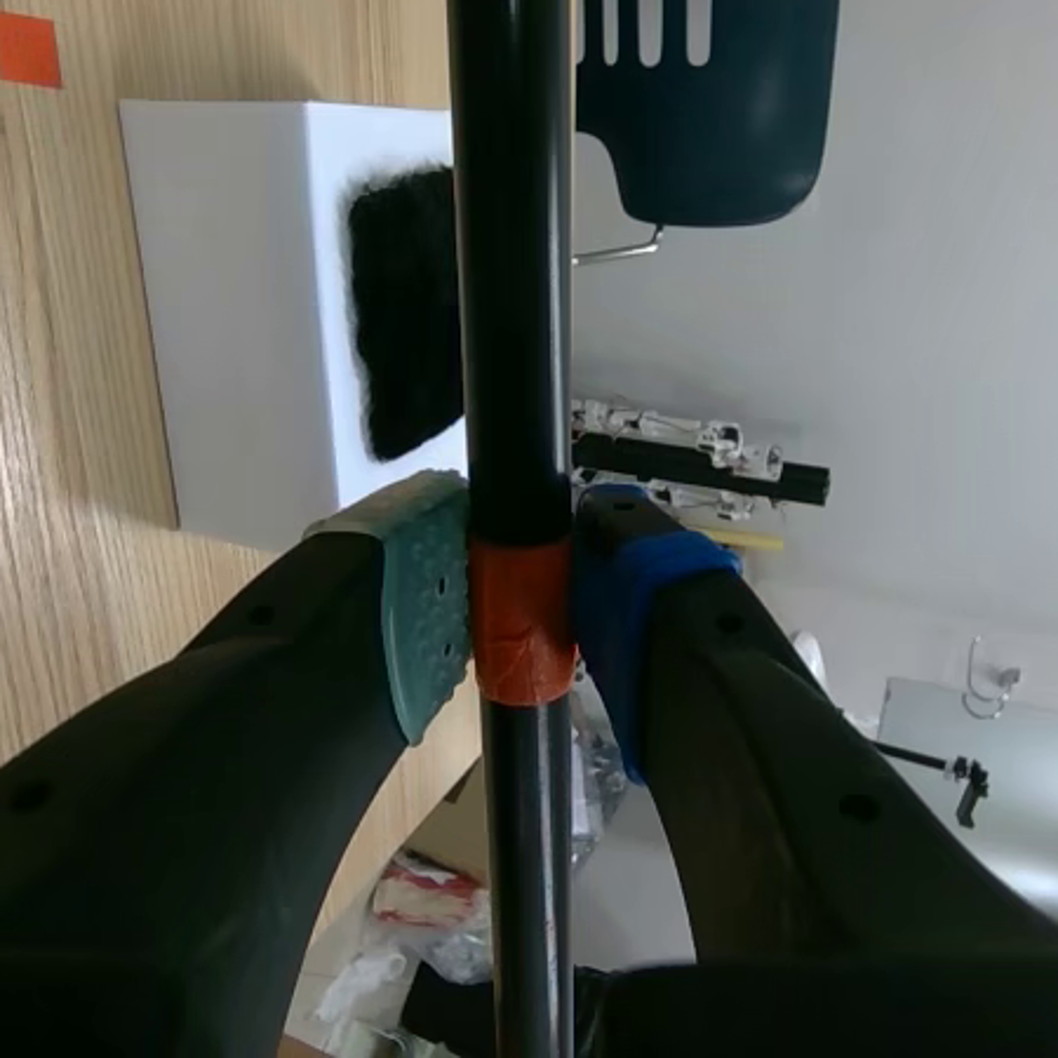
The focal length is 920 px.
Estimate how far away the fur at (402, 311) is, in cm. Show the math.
True size: about 9.6 cm
Endpoints: (396, 173), (409, 451)
Apparent size = sqrt((409 - 396)^2 + (451 - 173)^2) = 278 px
Depth = focal length * true size / apparent size = 920 * 9.6 / 278 = 31.8 cm
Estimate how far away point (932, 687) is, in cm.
251.1
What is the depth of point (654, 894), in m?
2.485
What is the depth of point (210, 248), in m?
0.297
